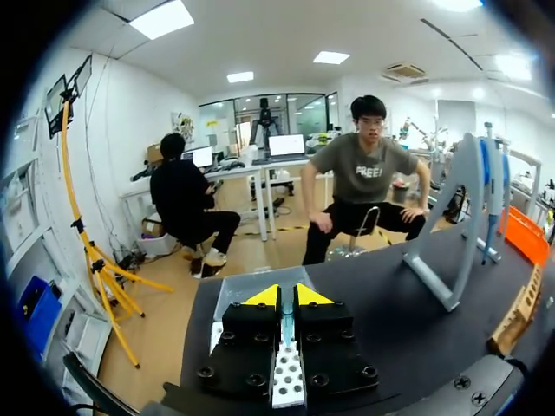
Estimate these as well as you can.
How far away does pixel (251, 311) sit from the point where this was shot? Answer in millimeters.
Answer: Close to 78 mm.
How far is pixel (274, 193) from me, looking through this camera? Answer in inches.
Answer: Approximately 124.6 in.
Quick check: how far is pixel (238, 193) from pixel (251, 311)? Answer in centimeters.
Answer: My estimate is 340.5 cm.
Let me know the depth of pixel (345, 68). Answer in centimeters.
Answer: Estimated at 308.4 cm.
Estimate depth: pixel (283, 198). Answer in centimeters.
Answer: About 285.8 cm.
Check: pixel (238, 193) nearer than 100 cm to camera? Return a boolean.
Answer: False
